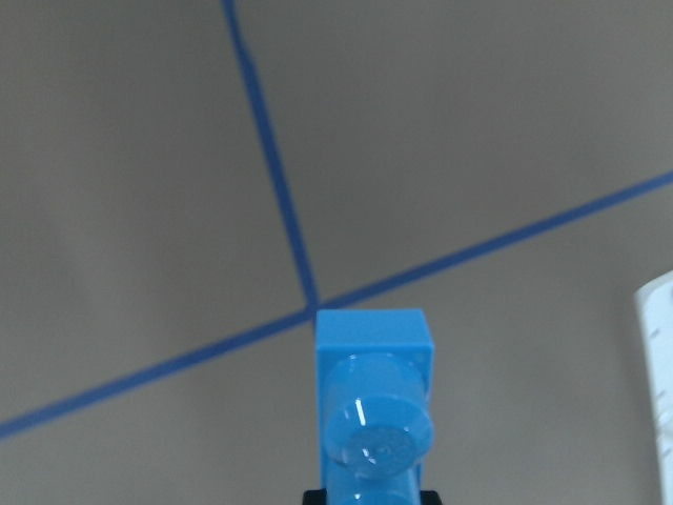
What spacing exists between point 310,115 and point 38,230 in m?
0.178

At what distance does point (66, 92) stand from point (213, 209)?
0.104 meters

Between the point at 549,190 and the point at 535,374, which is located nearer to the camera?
the point at 549,190

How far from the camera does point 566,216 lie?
39.0 cm

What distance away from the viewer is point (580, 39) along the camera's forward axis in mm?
366

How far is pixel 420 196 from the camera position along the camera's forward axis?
0.350 m

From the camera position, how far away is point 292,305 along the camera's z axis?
336mm

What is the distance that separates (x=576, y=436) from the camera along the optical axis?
431 millimetres

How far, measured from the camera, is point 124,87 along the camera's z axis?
285 millimetres

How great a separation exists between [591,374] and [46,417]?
0.419 metres

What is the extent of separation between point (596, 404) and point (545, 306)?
0.113 m

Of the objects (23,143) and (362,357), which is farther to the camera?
(23,143)

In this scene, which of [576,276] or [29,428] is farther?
[576,276]

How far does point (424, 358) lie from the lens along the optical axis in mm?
131

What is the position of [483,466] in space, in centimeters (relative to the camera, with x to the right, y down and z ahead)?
(12.1, 17.5, 40.5)

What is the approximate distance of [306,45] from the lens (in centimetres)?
31.0

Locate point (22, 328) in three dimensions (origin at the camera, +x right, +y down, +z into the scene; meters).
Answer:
(-0.187, 0.044, 0.290)

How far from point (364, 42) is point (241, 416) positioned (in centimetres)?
26.5

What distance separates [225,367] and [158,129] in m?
0.159

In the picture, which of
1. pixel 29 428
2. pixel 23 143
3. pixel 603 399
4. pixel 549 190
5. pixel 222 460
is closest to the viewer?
pixel 23 143

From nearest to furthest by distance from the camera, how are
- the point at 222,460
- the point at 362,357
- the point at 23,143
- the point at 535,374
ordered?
the point at 362,357 → the point at 23,143 → the point at 222,460 → the point at 535,374

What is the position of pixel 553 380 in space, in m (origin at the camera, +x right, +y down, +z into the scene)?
(0.183, 0.106, 0.413)

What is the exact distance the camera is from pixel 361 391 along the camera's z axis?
0.386ft
